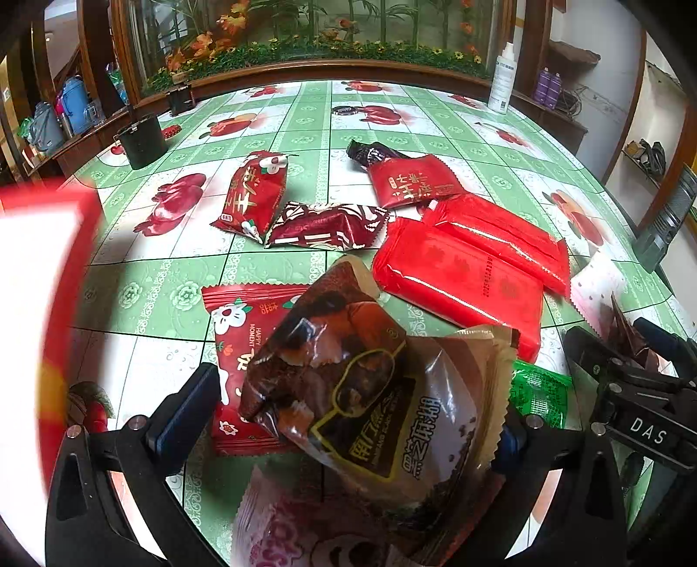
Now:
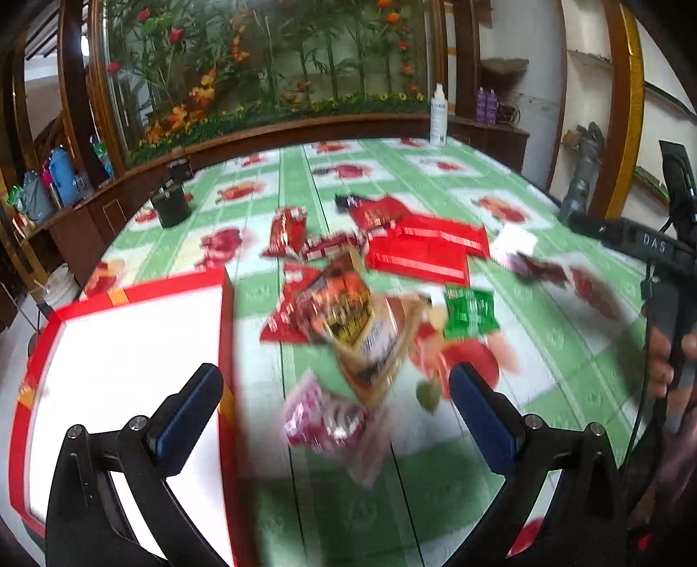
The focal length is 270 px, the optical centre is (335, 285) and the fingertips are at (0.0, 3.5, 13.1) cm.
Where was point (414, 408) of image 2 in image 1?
out of view
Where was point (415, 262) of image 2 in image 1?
[461, 294]
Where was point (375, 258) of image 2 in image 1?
[391, 270]
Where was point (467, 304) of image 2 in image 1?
[530, 399]
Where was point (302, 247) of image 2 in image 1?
[272, 221]
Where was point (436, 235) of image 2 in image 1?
[502, 242]
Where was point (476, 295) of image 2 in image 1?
[545, 385]
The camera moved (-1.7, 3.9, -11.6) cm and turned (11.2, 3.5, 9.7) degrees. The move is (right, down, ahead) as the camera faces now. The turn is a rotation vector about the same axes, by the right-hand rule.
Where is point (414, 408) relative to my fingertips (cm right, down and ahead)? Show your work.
In image 1: out of view, so can't triangulate
Depth ≈ 15.4 cm
Right of the camera ≈ 5.0 cm
Down from the camera ≈ 7.8 cm
Offset = (right, down, depth) - fingertips = (5.0, 7.8, 15.4) - (0.0, 3.5, 13.1) = (5.0, 4.3, 2.3) cm
Would closing now pinch that exact spot? no
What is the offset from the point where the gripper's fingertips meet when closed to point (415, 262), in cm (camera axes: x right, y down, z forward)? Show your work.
In image 1: (461, 294)
Lens distortion: small
Corrected for the turn = (461, 294) rotated by (-11.2, -3.5, -9.7) degrees = (448, 327)
Disparity in y = 327 - 262 = 65 px
Pixels from centre = 327 - 285 = 42 px
Depth = (focal length × move down - pixels from centre × move ahead) / disparity = (270 × 3.9 - 42 × (-11.6)) / 65 = (1053 - (-487.2)) / 65 = 1540.2 / 65 = 23.7 cm
Right of the camera ≈ 7.2 cm
Down from the camera ≈ -2.1 cm
Offset = (right, down, depth) - fingertips = (7.2, -2.1, 23.7) - (0.0, 3.5, 13.1) = (7.2, -5.6, 10.6) cm
Would closing now pinch that exact spot? no
